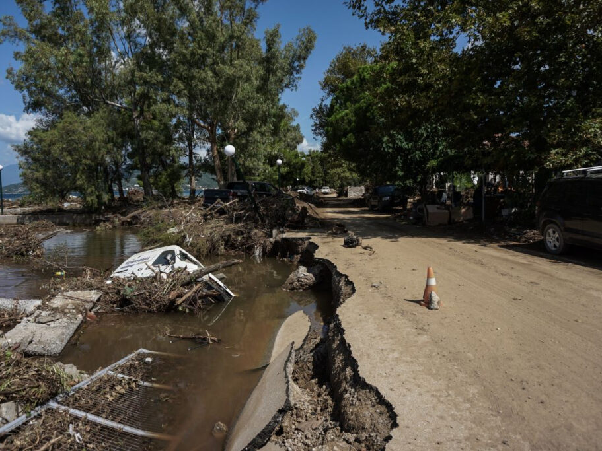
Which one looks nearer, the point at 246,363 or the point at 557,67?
the point at 246,363

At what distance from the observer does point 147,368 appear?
565 centimetres

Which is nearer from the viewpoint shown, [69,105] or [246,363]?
[246,363]

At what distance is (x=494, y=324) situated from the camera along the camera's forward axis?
15.9 feet

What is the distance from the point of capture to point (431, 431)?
288 cm

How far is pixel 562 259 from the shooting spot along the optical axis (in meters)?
8.52

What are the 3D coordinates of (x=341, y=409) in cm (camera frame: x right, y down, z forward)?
(38, 171, 355)

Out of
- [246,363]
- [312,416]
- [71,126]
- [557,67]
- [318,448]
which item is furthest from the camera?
[71,126]

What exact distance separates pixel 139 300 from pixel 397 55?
10.7 meters

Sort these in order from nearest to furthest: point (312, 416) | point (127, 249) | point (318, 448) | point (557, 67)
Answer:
point (318, 448) < point (312, 416) < point (557, 67) < point (127, 249)

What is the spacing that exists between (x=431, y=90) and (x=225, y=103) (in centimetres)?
1347

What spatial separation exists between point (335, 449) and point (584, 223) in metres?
7.85

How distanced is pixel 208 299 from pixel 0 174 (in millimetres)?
27189

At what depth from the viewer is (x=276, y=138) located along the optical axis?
2883 cm

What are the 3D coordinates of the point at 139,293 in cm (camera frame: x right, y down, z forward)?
(-348, 147, 826)

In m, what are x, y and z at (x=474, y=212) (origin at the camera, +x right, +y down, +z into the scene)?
(6.91, -0.50, 15.20)

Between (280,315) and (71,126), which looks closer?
(280,315)

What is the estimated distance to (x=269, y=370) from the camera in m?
5.25

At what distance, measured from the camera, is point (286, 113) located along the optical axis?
102 feet

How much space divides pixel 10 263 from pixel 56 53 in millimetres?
17335

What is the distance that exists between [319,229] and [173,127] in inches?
561

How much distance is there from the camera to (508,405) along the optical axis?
3.13 m

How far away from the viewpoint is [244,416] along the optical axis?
4390 millimetres
